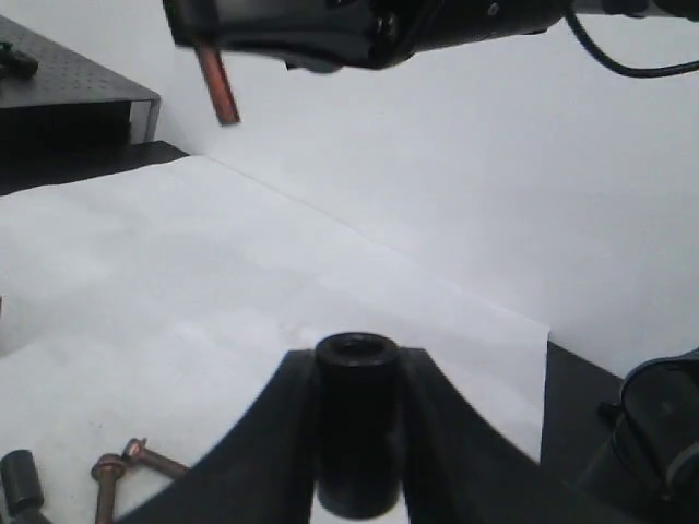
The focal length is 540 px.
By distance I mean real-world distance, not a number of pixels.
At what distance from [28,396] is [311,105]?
53.3cm

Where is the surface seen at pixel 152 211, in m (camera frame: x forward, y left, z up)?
(0.675, 0.247, 0.034)

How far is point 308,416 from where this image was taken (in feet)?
0.32

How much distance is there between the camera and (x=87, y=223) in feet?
1.97

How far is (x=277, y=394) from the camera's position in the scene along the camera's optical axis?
0.10 m

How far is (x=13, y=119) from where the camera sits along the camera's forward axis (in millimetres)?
695

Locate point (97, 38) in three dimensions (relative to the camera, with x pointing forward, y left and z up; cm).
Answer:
(93.4, 43.3, 34.3)

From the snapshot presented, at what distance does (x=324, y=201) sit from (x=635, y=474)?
1.813ft

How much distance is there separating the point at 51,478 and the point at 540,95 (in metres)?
0.62

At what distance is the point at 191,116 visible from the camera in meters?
0.89

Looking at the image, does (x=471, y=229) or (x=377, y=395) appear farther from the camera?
(x=471, y=229)

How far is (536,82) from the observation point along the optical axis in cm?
65.6

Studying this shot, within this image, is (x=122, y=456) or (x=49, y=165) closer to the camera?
(x=122, y=456)

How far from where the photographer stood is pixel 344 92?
75.5 cm

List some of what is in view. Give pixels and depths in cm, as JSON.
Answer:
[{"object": "black sleeve", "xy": [357, 438], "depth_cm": 10.4}]

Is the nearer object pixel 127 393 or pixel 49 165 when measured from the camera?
pixel 127 393

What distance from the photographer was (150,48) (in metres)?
0.89

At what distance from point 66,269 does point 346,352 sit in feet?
1.60
